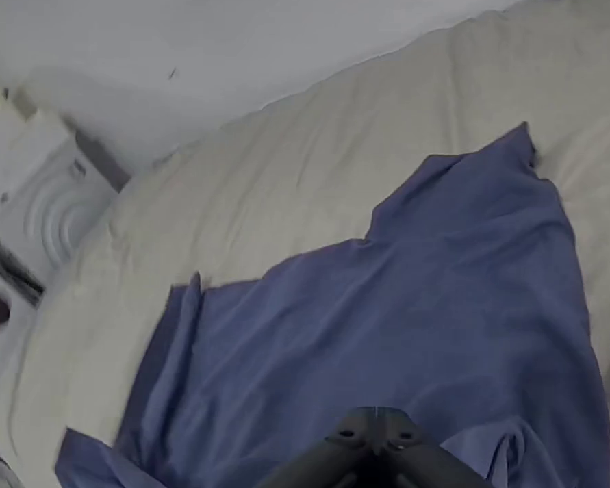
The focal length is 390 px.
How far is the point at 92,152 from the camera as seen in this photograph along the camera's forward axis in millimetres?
1653

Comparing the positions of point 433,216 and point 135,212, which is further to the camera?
point 135,212

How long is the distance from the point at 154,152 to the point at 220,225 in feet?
3.639

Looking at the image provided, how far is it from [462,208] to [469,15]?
0.836 metres

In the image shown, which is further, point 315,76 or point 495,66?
point 315,76

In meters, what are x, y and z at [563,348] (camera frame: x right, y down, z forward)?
(0.180, 0.076, 0.227)

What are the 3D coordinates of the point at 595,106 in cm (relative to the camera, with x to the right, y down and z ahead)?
(34.4, -17.1, 36.0)

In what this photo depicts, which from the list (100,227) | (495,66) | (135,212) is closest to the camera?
(495,66)

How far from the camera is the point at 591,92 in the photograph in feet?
1.238

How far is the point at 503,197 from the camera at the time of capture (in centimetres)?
33.5

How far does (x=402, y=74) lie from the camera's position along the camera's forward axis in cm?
75.3

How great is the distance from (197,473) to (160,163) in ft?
4.062

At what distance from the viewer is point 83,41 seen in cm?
128.4

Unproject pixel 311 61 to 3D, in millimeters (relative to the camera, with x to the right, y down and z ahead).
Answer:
(5, -560, 1121)

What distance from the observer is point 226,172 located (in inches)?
34.57

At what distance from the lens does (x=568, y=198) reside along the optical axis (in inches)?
12.05

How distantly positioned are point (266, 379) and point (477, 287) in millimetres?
223

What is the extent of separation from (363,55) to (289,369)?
98.3 centimetres

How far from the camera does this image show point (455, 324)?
294mm

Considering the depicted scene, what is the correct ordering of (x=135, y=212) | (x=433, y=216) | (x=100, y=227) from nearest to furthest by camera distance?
(x=433, y=216) → (x=135, y=212) → (x=100, y=227)

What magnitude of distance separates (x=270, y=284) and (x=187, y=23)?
42.69 inches

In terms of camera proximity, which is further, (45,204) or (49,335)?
(45,204)

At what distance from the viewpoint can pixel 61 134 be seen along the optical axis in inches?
59.25
